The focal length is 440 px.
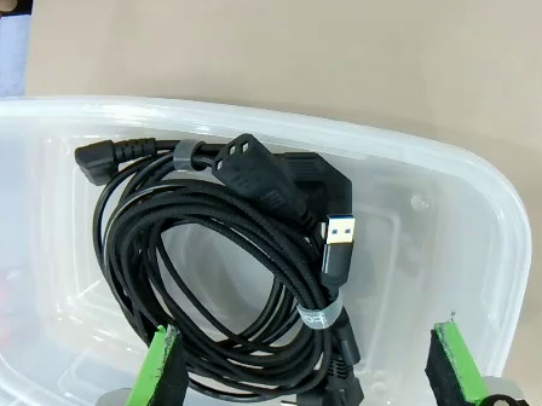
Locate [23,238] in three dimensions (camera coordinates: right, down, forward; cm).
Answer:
(-19.3, 2.6, 30.4)

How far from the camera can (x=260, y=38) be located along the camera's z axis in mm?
266

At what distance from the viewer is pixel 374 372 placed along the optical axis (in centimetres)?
28.7

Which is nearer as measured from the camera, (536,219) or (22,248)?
(536,219)

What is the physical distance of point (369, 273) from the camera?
0.274 meters

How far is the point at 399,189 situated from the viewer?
25.7 centimetres

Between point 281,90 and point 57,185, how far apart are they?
7.50 inches

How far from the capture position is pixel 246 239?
20.8 centimetres

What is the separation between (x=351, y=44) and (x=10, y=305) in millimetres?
309

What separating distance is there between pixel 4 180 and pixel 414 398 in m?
0.334

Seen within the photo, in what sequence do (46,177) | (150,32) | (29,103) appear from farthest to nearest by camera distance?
(46,177)
(150,32)
(29,103)

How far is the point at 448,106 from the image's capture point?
9.54 inches

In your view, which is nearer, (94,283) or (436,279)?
(436,279)

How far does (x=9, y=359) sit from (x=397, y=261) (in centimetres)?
29.7

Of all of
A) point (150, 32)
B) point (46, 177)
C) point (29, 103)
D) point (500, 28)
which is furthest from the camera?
point (46, 177)

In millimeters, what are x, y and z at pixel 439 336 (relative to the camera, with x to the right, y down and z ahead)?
(52, 42, 125)

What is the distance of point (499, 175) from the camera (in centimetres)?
14.4

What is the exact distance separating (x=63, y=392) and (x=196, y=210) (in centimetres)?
18.1

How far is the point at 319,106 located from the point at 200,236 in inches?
4.61

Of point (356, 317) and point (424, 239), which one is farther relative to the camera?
point (356, 317)

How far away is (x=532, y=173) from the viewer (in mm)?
234

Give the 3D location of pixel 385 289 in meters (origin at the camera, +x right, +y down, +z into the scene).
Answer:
(0.073, 0.056, 0.273)

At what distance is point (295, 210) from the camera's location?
198 mm
